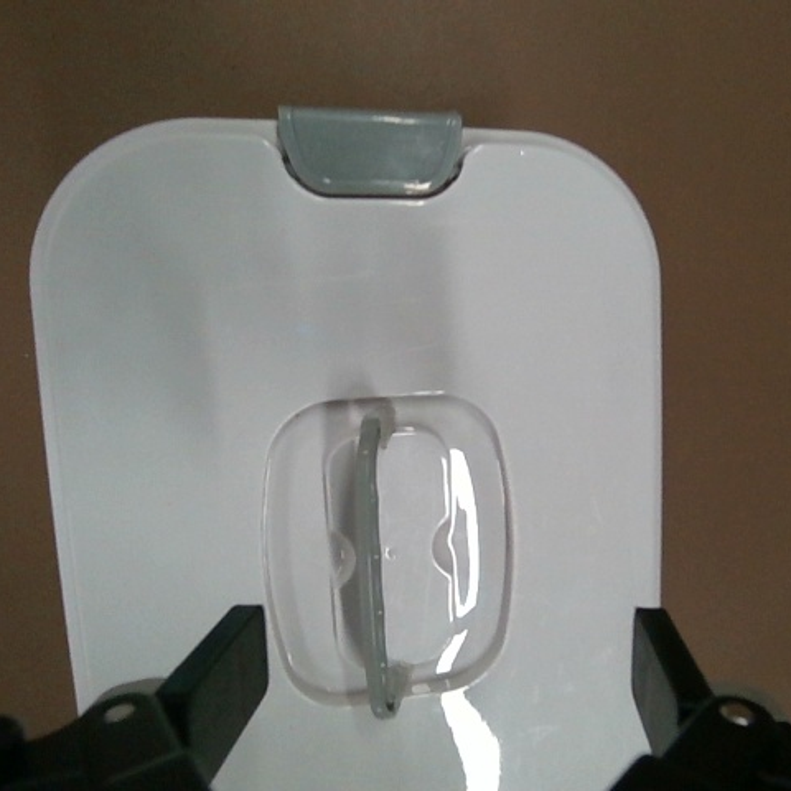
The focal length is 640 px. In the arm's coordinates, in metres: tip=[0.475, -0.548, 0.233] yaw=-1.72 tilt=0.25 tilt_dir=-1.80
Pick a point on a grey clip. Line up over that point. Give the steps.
Grey clip: at (343, 152)
Going straight down, the gripper lands at: (405, 535)
Error right in the image ~ -0.019 m
Error up in the image ~ 0.144 m
Image right, in the arm's axes = (cos(yaw), sin(yaw)) = (cos(-1.72), sin(-1.72)) = (-0.149, -0.989)
Image up, in the arm's axes = (-sin(yaw), cos(yaw)) = (0.989, -0.149)
Move = error right * image right + error up * image up = -0.019 * (-0.149, -0.989) + 0.144 * (0.989, -0.149) = (0.145, -0.003) m
Target = tip + move = (0.475, -0.548) + (0.145, -0.003) = (0.620, -0.551) m
Distance to move = sqrt(0.145**2 + (-0.003)**2) = 0.145 m
Lined up before moving (within 0.02 m)? 0.145 >= 0.02, so no
